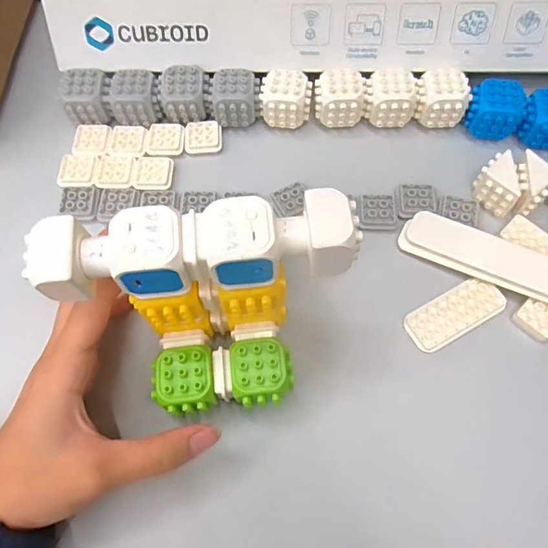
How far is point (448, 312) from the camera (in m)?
0.306
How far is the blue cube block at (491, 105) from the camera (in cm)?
35.5
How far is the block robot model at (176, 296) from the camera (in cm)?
23.3
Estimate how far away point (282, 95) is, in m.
0.347
